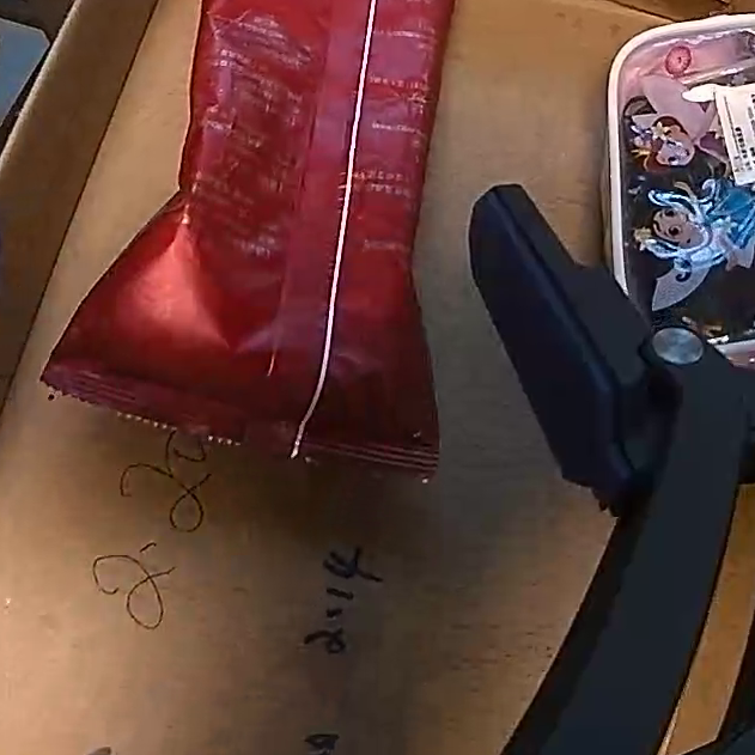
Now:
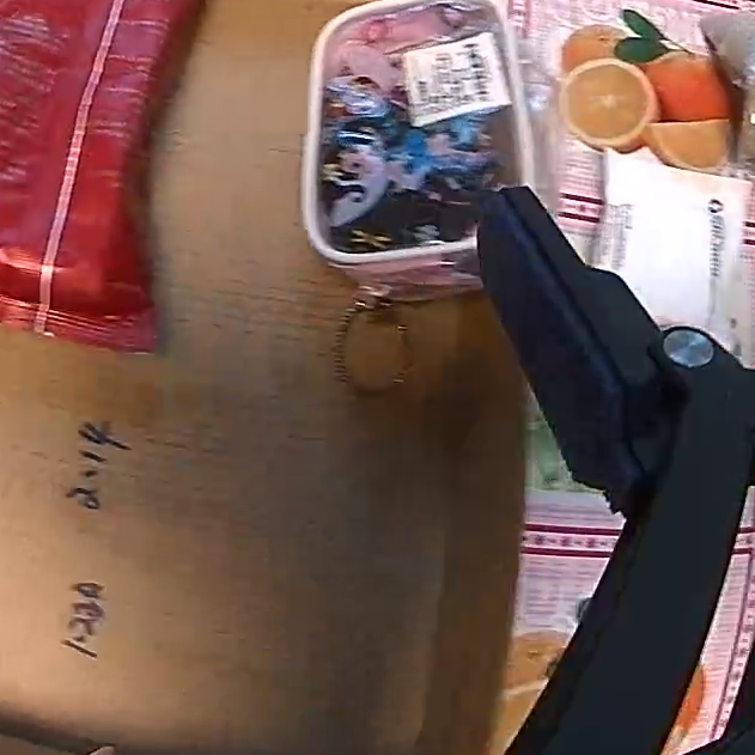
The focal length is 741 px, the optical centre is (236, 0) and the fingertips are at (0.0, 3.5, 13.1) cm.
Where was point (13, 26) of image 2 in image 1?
[242, 32]
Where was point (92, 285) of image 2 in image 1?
[377, 398]
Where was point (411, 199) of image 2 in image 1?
[743, 278]
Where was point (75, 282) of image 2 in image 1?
[356, 396]
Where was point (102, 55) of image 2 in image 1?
[363, 78]
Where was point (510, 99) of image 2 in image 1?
out of view
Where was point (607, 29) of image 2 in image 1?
out of view
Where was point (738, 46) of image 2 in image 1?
out of view
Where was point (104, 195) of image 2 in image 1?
[387, 275]
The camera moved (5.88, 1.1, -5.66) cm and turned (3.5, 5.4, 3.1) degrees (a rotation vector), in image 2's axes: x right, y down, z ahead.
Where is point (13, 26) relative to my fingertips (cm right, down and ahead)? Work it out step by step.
Match in image 1: (242, 32)
Lens distortion: small
Corrected for the turn = (242, 32) rotated by (-3.5, -5.4, -3.1) degrees = (175, 79)
Shift in x = 175 - 13 = 162 px
Pixels from centre = 175 - 236 = -61 px
Depth = (focal length * move right - pixels from centre * move ahead) / shift = (741 * 5.88 - (-61) * (-5.66)) / 162 = (4357.08 - 345.26) / 162 = 4011.82 / 162 = 24.8 cm
Right of the camera ≈ -7.7 cm
Down from the camera ≈ 0.9 cm
From the fingertips = (right, down, depth) - fingertips = (-7.7, 0.9, 24.8) - (0.0, 3.5, 13.1) = (-7.7, -2.6, 11.7) cm
Between the fingers? no
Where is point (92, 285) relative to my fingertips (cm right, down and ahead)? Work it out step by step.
Match in image 1: (377, 398)
Lens distortion: too large to triangulate
Depth by eye ≈ 18.7 cm
Right of the camera ≈ -3.9 cm
Down from the camera ≈ 7.7 cm
From the fingertips = (right, down, depth) - fingertips = (-3.9, 7.7, 18.7) - (0.0, 3.5, 13.1) = (-3.9, 4.2, 5.6) cm
Between the fingers? no
